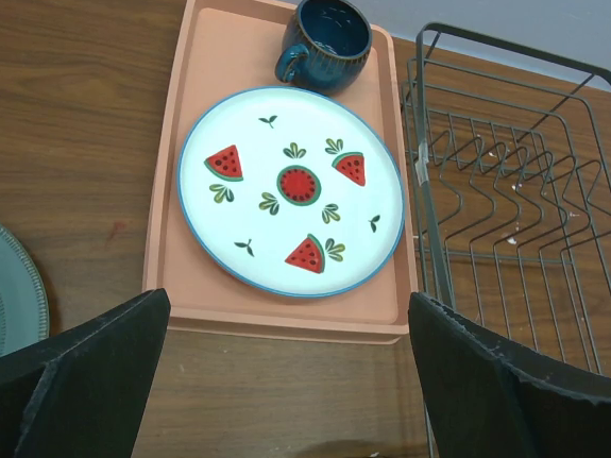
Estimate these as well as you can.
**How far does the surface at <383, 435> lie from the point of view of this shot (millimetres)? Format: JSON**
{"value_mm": 348}

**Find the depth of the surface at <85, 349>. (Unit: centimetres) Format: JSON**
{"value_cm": 9.3}

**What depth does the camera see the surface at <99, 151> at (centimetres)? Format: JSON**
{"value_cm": 36.2}

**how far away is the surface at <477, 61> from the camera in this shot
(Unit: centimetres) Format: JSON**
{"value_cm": 56.1}

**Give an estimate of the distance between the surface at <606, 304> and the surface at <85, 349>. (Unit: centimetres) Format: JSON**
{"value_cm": 55.9}

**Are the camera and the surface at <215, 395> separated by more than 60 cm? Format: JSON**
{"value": false}

